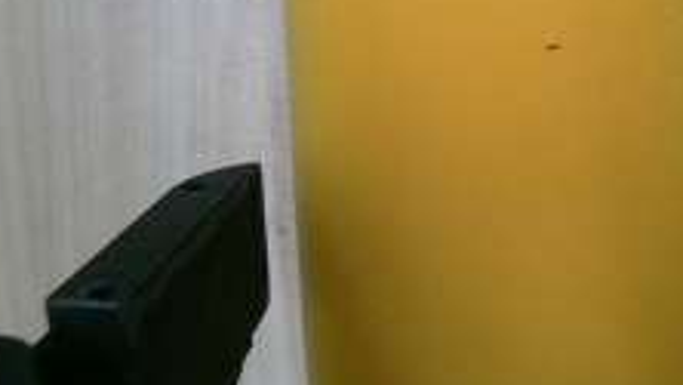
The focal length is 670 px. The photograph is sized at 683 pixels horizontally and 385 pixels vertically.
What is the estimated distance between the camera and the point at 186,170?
0.490ft

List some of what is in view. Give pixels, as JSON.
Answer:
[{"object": "sponge", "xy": [543, 210]}]

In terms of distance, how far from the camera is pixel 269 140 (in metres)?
0.146

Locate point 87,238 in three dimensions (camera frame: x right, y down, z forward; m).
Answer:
(-0.053, 0.009, 0.153)

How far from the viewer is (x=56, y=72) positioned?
158 mm

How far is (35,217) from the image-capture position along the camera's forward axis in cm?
15.6

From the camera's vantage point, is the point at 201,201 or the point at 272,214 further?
the point at 272,214

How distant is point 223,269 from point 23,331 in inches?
3.52

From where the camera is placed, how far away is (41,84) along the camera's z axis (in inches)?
6.24

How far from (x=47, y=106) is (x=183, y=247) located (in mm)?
97

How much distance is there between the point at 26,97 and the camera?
15.9 cm

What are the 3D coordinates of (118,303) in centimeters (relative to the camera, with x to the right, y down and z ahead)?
(-2.0, 1.0, 6.6)

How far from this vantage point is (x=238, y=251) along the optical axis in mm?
88

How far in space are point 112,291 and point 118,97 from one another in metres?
0.095

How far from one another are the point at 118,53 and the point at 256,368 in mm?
74

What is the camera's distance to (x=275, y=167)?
145mm
